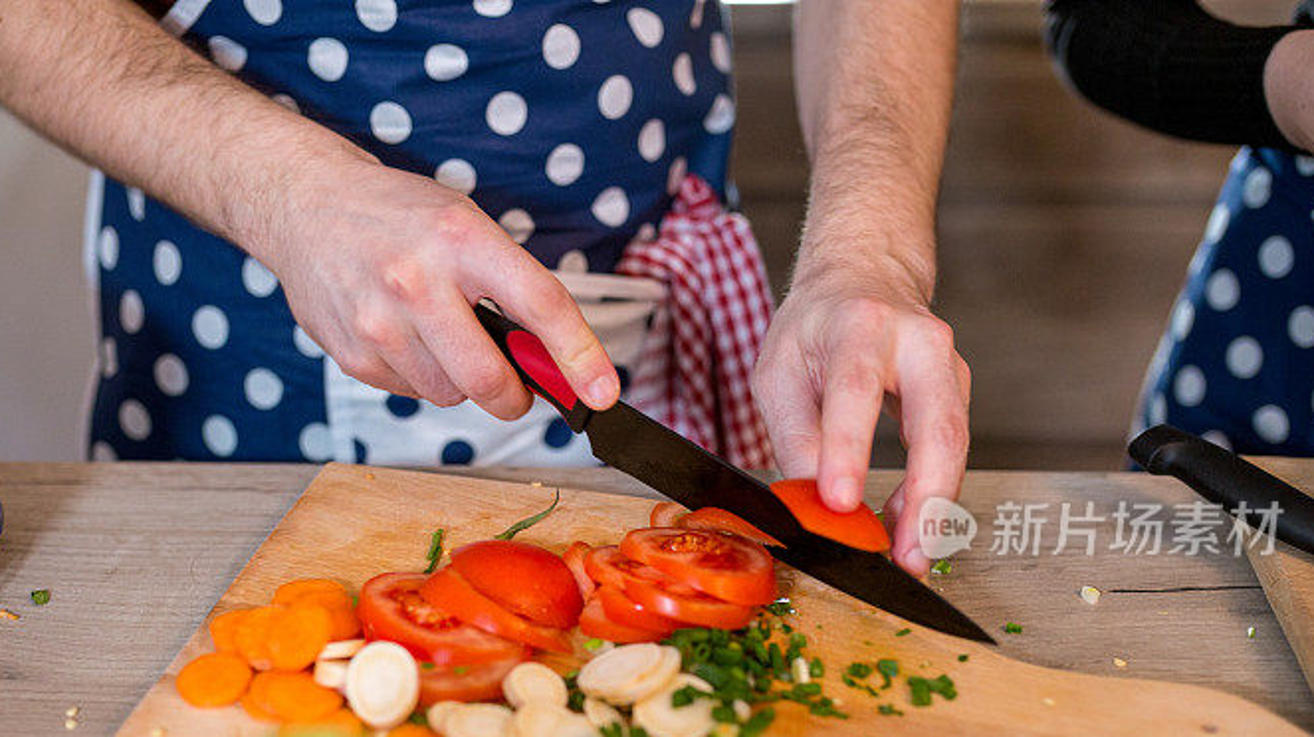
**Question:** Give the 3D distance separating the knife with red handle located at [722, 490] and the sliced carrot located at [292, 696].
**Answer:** ~8.6 inches

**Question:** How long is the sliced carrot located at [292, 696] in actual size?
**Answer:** ~1.5 inches

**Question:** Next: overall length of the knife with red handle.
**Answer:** ~11.0 inches

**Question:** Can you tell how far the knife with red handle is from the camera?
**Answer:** ~28.6 inches

